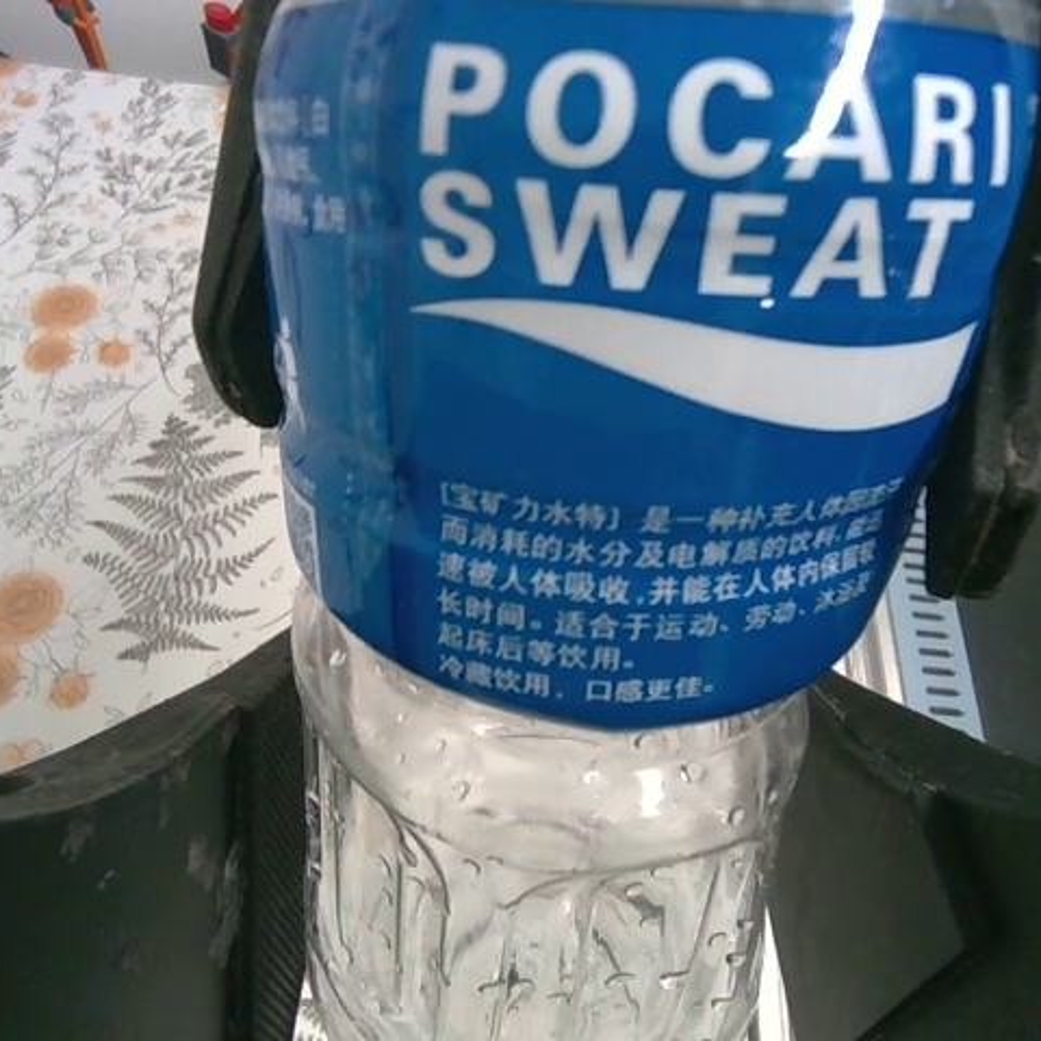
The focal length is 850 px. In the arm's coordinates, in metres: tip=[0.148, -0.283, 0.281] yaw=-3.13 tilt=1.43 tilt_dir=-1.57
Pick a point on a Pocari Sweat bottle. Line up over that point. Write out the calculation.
Pocari Sweat bottle: at (636, 270)
Spot straight below the gripper: (504, 886)
Gap right in the image ≈ 0.001 m
Gap up in the image ≈ -0.024 m, ignoring height (the point only appears above the landing spot because of the viewpoint)
Image right, in the arm's axes = (cos(yaw), sin(yaw)) = (cos(-3.13), sin(-3.13)) = (-1.000, -0.012)
Image up, in the arm's axes = (-sin(yaw), cos(yaw)) = (0.012, -1.000)
Move = gap right × image right + gap up × image up = 0.001 × (-1.000, -0.012) + (-0.024) × (0.012, -1.000) = (-0.001, 0.024) m
Target = tip + move = (0.148, -0.283) + (-0.001, 0.024) = (0.147, -0.259) m
Distance to move = √((-0.001)² + 0.024²) = 0.024 m
Already lined up (within 0.02 m)? 0.024 ≥ 0.02, so no
